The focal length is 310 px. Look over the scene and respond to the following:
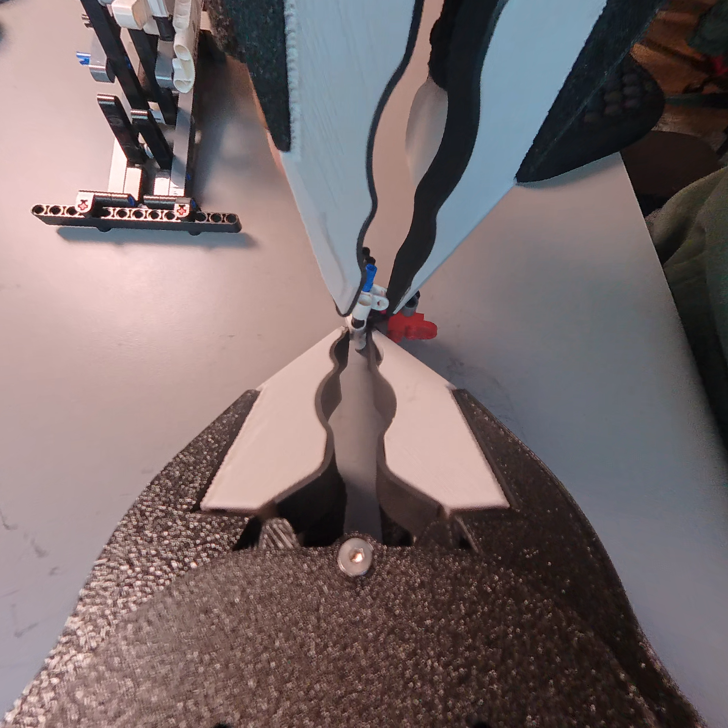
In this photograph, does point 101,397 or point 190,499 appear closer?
point 190,499

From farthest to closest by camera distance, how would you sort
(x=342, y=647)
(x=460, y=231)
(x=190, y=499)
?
(x=460, y=231) → (x=190, y=499) → (x=342, y=647)

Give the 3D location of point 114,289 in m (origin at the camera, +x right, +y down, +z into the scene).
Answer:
(-0.133, -0.040, 0.162)

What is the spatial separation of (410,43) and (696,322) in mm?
234

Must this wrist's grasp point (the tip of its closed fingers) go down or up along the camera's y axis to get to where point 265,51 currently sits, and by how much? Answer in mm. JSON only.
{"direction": "up", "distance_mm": 46}

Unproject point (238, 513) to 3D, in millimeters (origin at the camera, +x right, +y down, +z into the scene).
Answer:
(-26, 31, 63)

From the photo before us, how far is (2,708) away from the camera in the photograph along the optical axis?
109 millimetres

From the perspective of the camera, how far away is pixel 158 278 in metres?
0.167

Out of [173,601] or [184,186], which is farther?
[184,186]

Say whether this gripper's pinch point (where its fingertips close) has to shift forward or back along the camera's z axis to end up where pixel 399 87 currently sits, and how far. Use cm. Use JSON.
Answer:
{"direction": "forward", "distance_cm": 8.1}

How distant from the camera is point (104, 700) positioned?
38mm

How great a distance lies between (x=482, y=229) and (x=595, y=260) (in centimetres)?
7.7

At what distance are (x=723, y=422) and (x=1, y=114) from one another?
46.5cm

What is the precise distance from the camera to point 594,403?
6.69 inches

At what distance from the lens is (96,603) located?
0.050 metres

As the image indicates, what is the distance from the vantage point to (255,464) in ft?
0.238

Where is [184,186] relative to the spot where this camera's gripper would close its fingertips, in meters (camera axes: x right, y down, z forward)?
(-0.103, -0.087, 0.022)

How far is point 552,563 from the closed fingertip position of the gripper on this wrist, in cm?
11.5

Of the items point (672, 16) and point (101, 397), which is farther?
point (672, 16)

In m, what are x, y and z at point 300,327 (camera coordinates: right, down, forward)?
(-0.034, -0.020, 0.167)

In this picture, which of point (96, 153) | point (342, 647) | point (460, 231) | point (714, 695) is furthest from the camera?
point (96, 153)

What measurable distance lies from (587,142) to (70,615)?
1.251 feet

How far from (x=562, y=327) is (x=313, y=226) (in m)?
0.163

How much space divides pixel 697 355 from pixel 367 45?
9.58 inches

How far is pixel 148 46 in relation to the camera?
15.6 cm

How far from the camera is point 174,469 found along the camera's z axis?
0.071 meters

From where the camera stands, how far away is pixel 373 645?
0.043m
